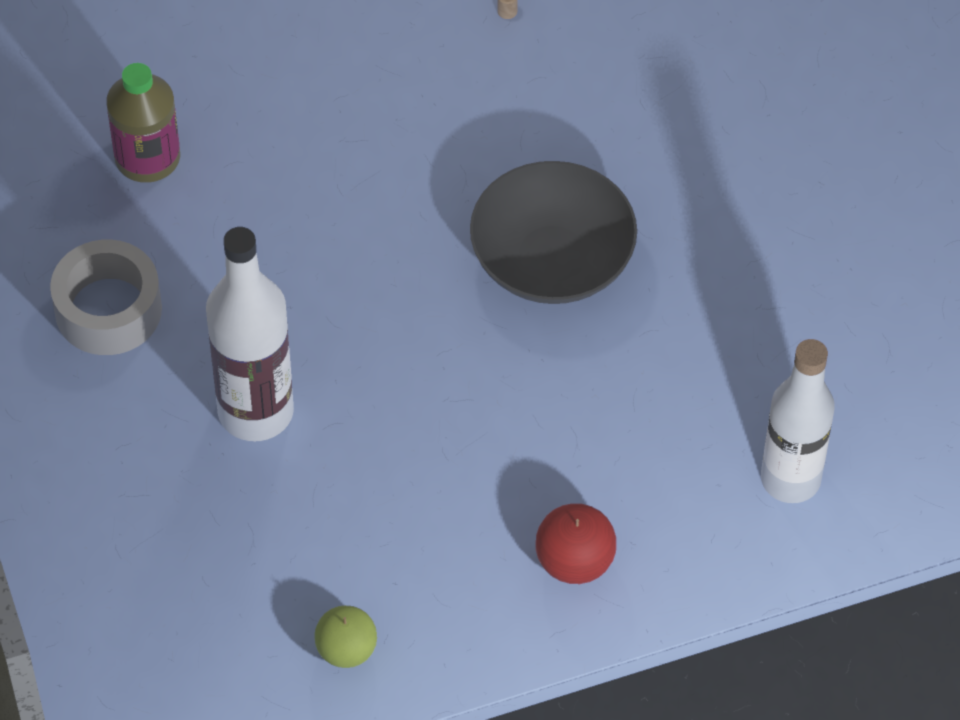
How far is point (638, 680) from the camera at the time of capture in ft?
13.026

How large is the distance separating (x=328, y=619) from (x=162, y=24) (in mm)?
769

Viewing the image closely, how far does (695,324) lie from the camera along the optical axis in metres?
3.470

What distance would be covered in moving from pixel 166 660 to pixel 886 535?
709 millimetres

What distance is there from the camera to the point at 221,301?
3.223 m

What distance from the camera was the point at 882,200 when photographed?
3.552 meters

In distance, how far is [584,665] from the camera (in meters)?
3.265

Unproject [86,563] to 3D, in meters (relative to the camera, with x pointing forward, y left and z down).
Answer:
(3.320, 0.381, 0.197)

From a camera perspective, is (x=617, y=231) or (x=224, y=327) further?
(x=617, y=231)

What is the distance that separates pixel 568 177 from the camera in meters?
3.524

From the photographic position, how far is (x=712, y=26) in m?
3.670

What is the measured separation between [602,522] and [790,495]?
0.202 meters

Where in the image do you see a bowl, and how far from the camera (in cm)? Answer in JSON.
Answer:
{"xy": [553, 231], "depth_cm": 352.4}

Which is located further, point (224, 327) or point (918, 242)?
point (918, 242)

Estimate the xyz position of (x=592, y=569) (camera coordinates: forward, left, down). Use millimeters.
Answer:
(3266, -107, 200)

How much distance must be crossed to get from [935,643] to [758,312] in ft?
2.264

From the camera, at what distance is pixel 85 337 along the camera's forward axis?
342.3cm
